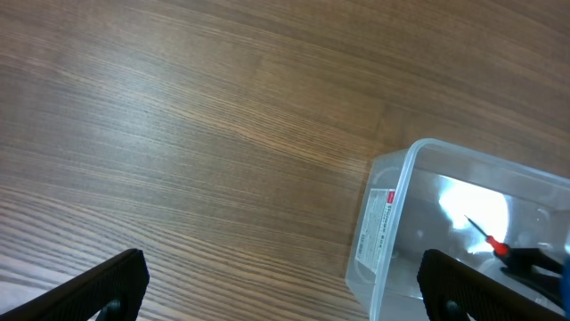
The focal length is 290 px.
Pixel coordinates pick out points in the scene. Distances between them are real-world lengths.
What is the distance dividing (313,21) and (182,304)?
35.8 centimetres

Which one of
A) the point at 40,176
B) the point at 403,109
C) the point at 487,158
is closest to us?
the point at 487,158

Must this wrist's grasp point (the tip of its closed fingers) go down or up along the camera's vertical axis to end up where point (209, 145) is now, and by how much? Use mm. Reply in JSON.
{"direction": "up", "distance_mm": 51}

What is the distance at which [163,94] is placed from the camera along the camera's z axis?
31.9 centimetres

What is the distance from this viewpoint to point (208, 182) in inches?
12.71

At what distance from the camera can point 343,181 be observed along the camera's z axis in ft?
1.138

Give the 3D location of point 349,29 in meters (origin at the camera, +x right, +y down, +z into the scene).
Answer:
(0.079, -0.163, 0.356)

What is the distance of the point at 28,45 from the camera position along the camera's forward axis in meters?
0.301

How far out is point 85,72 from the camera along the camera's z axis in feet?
1.010

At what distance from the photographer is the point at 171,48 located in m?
0.323

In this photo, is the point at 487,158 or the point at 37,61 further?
the point at 37,61

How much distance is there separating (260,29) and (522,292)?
47.5cm

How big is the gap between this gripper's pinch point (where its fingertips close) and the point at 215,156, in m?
0.246

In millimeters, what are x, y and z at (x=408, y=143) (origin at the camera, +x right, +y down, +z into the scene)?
(155, -23, 363)

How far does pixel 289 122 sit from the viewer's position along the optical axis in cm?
34.0

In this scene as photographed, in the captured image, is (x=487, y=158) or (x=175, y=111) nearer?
(x=487, y=158)

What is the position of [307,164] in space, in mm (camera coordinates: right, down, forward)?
(26, 3, 341)

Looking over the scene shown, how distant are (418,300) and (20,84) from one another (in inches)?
20.15

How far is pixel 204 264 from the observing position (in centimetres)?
31.9

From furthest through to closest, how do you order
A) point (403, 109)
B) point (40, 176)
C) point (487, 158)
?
point (403, 109)
point (40, 176)
point (487, 158)

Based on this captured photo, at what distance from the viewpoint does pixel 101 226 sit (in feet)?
0.998

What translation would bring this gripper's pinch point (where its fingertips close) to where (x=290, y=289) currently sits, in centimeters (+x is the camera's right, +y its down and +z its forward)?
(0.7, 11.3, 23.7)

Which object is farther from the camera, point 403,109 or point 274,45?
point 403,109

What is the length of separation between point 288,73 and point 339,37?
0.263 ft

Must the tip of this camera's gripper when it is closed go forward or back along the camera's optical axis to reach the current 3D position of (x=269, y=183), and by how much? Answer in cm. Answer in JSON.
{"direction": "forward", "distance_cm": 23.8}

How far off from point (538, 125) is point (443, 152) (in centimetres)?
23.2

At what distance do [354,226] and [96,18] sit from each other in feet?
1.224
